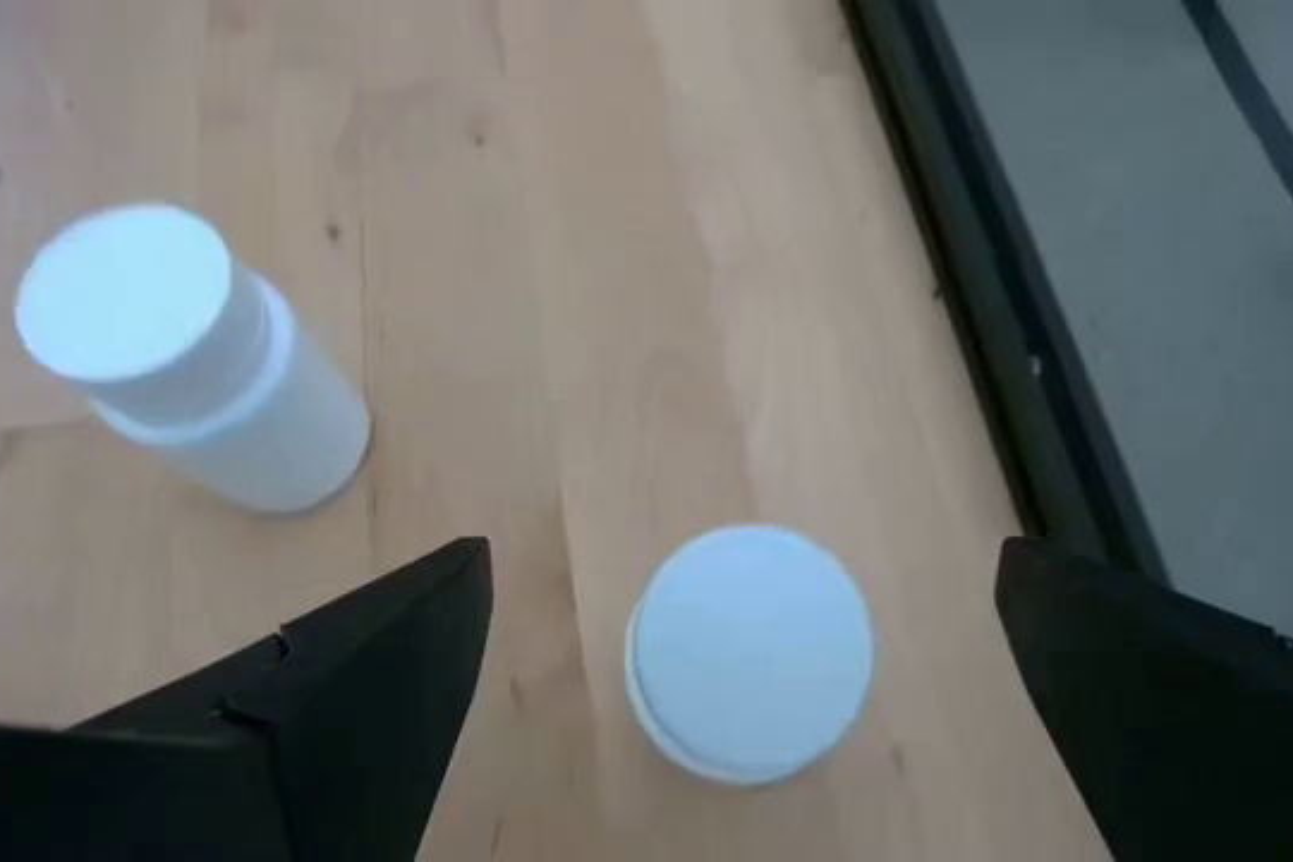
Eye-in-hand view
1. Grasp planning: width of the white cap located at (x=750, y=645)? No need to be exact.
4 cm
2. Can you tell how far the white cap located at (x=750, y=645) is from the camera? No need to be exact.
13 cm
